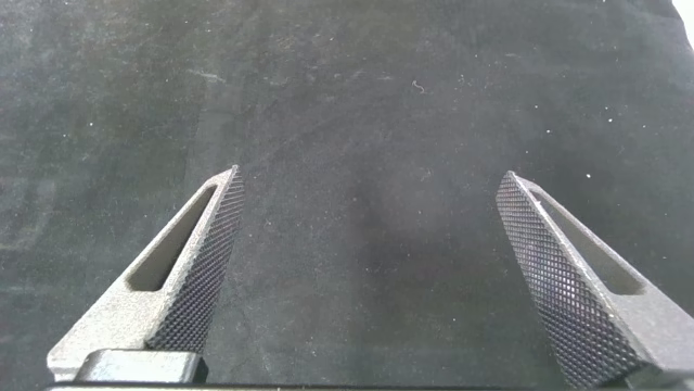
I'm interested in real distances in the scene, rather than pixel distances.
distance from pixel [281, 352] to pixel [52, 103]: 23.4 centimetres
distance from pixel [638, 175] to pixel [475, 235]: 11.2 centimetres
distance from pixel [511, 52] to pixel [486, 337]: 19.9 centimetres
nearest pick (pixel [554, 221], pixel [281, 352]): pixel [554, 221]
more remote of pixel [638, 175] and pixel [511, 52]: pixel [511, 52]
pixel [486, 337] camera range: 18.3 centimetres
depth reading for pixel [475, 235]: 20.4 centimetres
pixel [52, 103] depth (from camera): 24.5 centimetres
